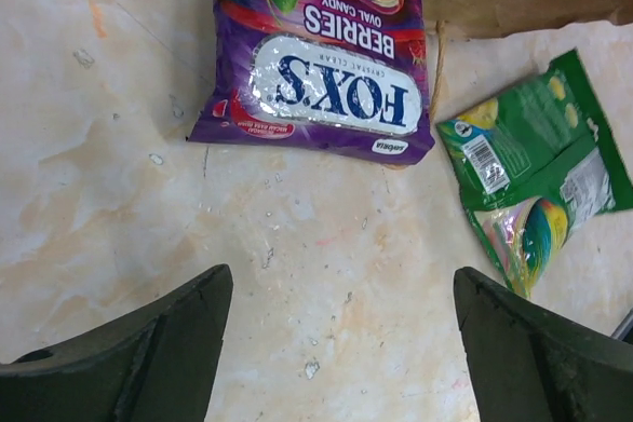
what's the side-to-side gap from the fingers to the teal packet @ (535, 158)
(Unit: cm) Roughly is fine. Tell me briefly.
For the teal packet @ (535, 158): 13 cm to the right.
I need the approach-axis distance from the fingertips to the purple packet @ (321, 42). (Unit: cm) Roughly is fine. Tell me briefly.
10 cm from the fingertips.
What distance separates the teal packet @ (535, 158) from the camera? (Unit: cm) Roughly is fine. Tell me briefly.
Roughly 29 cm from the viewpoint.
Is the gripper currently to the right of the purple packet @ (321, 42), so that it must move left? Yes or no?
yes
